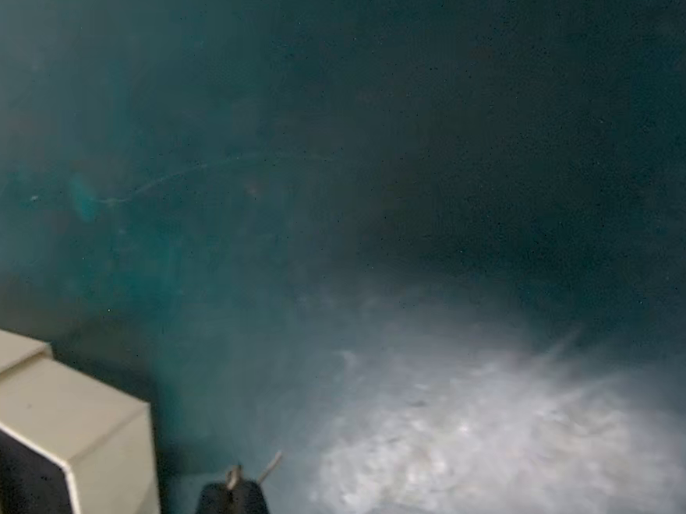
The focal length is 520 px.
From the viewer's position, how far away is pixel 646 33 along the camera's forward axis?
0.100m

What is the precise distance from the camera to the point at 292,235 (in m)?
0.132

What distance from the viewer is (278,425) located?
0.486ft

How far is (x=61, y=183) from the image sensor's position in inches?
6.17

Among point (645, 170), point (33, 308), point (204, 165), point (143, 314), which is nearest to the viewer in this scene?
point (645, 170)

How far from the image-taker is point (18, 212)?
0.551ft

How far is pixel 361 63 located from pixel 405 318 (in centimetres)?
5.4

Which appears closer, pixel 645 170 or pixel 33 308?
pixel 645 170

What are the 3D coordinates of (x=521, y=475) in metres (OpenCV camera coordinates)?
(0.035, 0.043, 0.128)

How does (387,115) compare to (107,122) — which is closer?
(387,115)

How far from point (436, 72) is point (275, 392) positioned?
8.6cm

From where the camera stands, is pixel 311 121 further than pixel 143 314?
No

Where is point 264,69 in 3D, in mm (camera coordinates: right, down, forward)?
(-19, -42, 123)

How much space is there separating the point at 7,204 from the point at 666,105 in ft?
0.613

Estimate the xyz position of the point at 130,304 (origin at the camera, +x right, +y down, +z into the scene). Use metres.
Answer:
(-0.068, 0.014, 0.158)

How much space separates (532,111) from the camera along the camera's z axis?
4.24 inches

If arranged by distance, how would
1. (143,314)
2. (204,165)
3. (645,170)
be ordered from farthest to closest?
(143,314) > (204,165) > (645,170)

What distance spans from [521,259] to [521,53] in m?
0.037

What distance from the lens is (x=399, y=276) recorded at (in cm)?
12.5

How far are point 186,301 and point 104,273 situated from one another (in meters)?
0.034

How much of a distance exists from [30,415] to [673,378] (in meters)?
0.158

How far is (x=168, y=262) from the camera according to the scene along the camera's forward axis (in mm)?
148

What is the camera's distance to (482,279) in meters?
0.119
